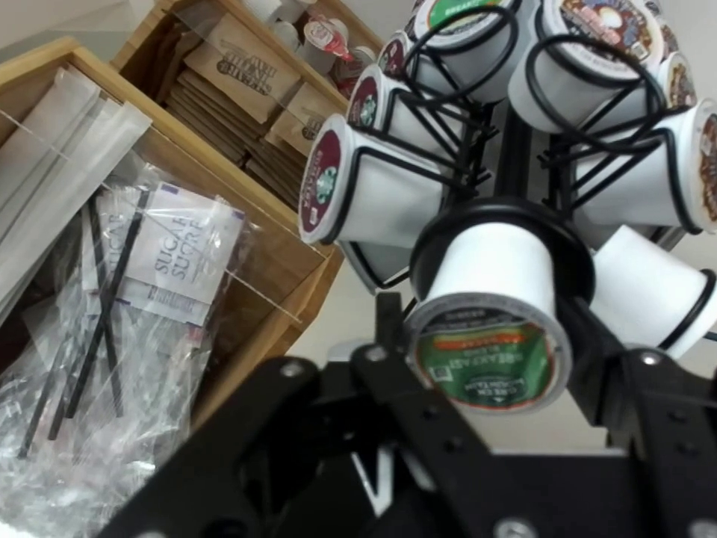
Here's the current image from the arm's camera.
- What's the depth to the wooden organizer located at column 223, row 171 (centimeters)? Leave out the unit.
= 27.7
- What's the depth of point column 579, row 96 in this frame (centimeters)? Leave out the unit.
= 20.8
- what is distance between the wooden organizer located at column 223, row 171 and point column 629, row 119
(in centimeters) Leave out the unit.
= 18.6
